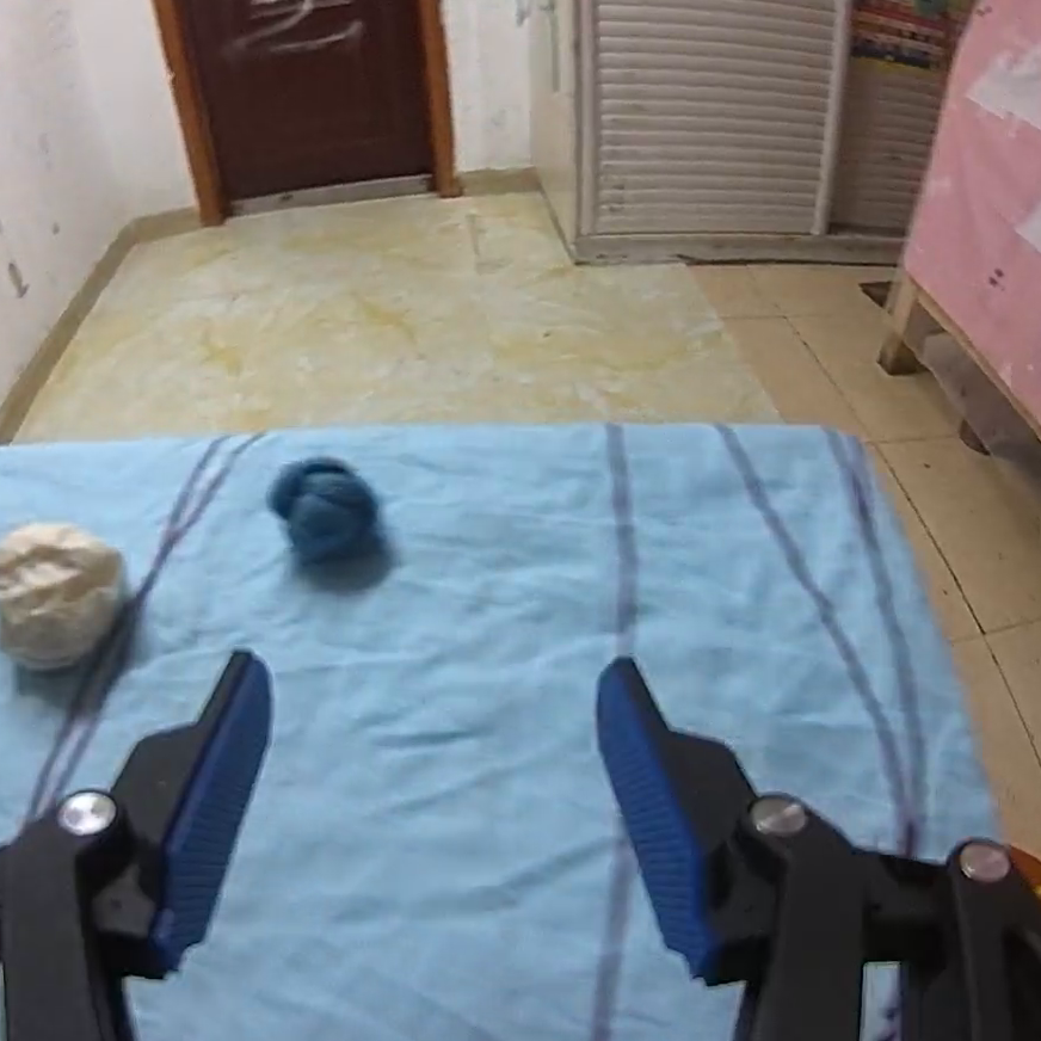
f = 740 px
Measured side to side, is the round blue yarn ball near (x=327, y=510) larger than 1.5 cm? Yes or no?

Yes

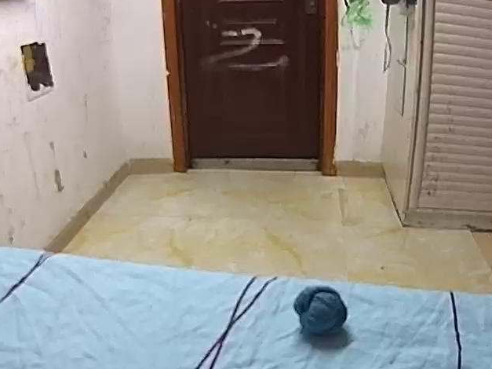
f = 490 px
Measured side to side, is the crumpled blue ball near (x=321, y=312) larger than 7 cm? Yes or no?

No

